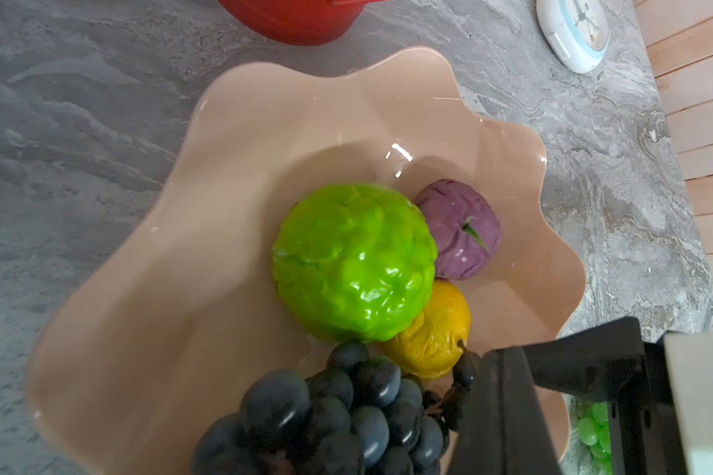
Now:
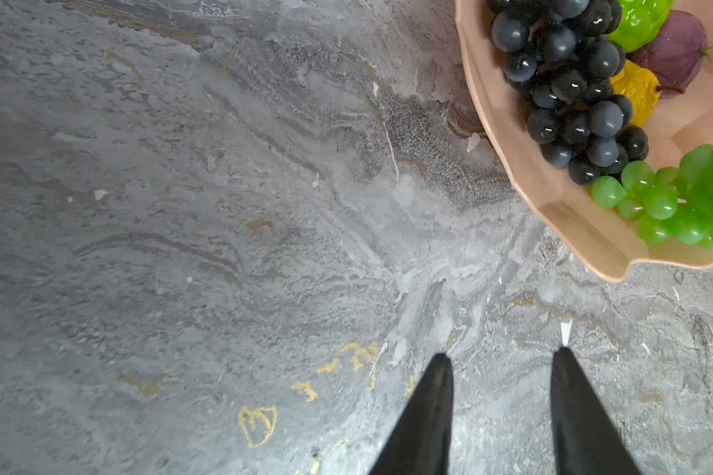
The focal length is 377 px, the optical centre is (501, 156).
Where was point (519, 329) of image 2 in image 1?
out of view
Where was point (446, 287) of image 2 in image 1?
out of view
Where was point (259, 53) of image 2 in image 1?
out of view
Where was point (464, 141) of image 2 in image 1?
out of view
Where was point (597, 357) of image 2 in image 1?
out of view
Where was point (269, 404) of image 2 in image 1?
out of view
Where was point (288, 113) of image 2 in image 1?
out of view
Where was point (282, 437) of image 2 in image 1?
out of view
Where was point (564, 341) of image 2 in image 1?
out of view
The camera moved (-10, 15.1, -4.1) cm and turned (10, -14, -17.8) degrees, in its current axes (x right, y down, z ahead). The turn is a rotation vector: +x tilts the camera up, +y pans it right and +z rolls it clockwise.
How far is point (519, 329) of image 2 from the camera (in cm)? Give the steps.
Match in image 1: out of view, so can't triangulate
Estimated depth ≈ 22.7 cm
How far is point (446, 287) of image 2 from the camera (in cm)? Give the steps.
Match in image 1: out of view, so can't triangulate
Estimated depth ≈ 20.6 cm
